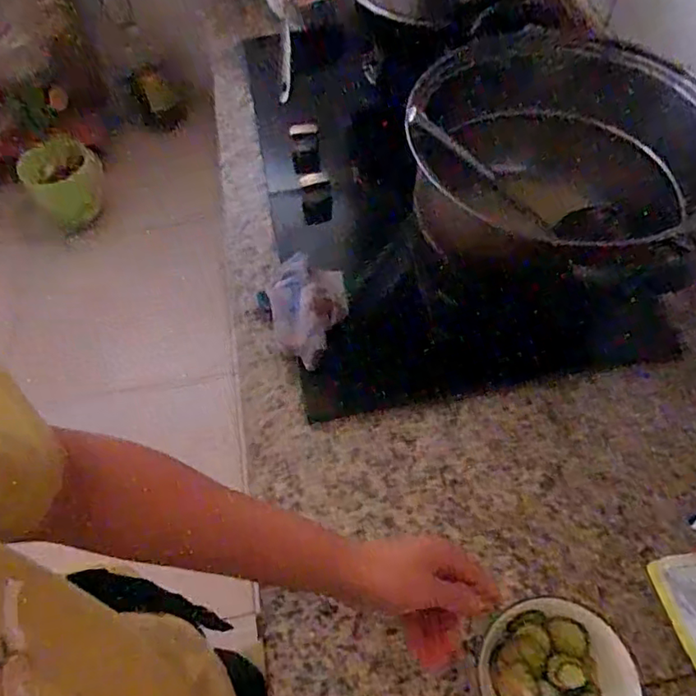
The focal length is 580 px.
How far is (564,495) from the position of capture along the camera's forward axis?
574 mm

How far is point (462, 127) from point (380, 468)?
1.106 ft

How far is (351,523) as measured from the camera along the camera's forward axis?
22.29 inches

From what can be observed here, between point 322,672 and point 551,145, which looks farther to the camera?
point 551,145

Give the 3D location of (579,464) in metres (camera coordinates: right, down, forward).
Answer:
(0.233, 0.118, 0.591)

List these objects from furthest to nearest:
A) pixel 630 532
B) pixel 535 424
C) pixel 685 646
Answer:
pixel 535 424
pixel 630 532
pixel 685 646

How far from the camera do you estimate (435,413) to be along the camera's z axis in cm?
62.4

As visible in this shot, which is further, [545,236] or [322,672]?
[545,236]

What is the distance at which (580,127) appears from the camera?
0.56 m

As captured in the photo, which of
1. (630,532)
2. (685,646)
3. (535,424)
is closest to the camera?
(685,646)

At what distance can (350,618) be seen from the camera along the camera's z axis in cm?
51.5

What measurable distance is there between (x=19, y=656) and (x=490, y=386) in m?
0.50

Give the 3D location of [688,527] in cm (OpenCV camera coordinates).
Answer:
(32.0, 16.9, 55.3)

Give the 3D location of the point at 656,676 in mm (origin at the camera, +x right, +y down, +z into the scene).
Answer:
(259, 277, 494)

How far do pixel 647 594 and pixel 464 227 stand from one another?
391 mm

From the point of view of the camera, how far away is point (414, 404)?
2.070ft

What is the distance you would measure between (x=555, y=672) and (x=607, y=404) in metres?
0.28

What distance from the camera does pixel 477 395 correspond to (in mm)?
633

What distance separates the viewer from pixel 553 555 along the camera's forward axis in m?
0.55

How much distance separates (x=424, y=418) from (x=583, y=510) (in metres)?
0.18

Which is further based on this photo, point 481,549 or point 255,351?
point 255,351

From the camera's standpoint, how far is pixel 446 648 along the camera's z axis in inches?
19.68

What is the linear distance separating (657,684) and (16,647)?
0.49 meters
